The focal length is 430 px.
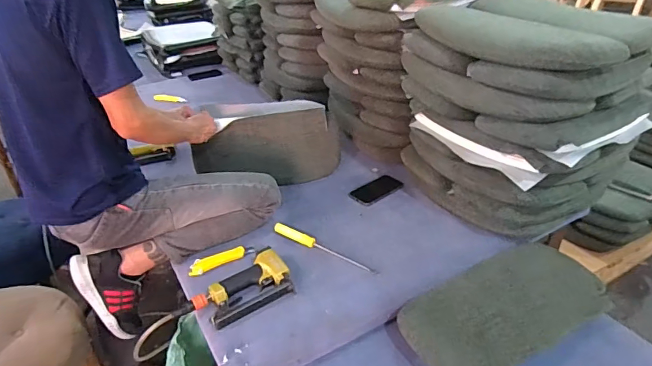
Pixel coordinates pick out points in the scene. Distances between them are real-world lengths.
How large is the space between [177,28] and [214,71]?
0.450 m

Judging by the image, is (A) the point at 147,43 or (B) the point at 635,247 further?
(A) the point at 147,43

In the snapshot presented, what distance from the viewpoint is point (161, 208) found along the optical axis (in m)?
0.995

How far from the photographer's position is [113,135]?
3.151ft

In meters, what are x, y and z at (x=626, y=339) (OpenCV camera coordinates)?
(0.585, 0.304, 0.837)

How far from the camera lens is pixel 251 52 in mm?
1967

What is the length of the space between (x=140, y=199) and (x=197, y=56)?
1.526 meters

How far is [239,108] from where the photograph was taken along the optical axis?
1291mm

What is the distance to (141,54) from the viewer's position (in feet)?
8.449

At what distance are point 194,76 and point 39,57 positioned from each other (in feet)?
5.244

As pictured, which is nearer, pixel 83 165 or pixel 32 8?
pixel 32 8

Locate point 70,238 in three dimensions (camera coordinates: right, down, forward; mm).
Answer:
(-580, 126, 978)

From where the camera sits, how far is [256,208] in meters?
1.101

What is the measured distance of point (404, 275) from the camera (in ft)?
3.311

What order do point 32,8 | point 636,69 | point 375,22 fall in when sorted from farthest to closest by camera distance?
point 375,22 → point 636,69 → point 32,8

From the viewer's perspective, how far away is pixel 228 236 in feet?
3.599

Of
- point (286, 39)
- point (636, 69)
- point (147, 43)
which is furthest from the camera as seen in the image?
point (147, 43)

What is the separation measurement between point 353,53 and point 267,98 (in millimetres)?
740

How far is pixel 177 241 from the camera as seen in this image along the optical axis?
1041 mm

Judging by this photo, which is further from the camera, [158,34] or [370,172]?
[158,34]

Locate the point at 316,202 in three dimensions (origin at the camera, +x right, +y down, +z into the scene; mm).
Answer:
(-27, 57, 1234)

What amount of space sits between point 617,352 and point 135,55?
2667 mm

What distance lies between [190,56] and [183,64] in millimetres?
71
